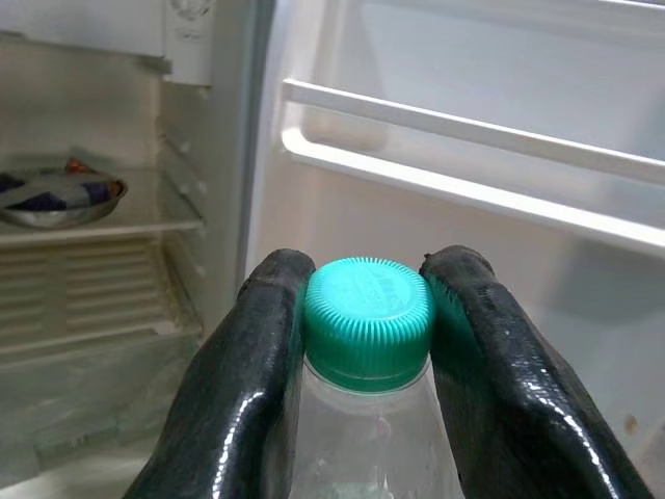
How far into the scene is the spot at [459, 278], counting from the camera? 3.1 inches
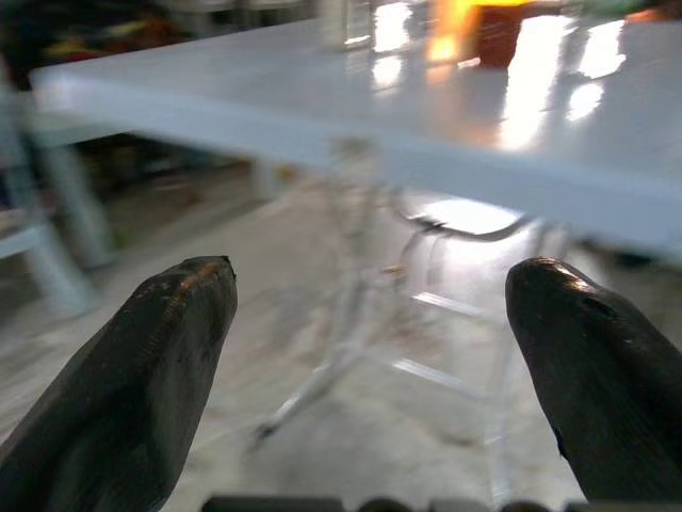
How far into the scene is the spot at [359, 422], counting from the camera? 38.1 inches
